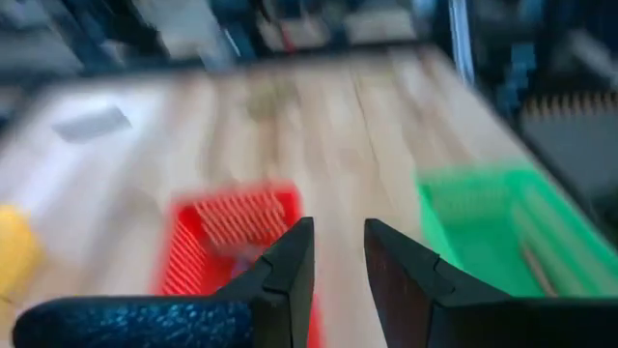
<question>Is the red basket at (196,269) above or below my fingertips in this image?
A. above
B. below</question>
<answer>B</answer>
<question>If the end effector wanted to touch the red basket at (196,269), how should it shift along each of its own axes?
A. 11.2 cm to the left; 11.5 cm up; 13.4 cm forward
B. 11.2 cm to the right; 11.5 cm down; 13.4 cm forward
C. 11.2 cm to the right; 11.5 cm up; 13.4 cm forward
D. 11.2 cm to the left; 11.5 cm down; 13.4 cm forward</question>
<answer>D</answer>
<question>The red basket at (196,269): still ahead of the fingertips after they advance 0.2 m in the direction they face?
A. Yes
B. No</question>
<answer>B</answer>
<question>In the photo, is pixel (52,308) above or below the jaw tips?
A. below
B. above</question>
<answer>A</answer>
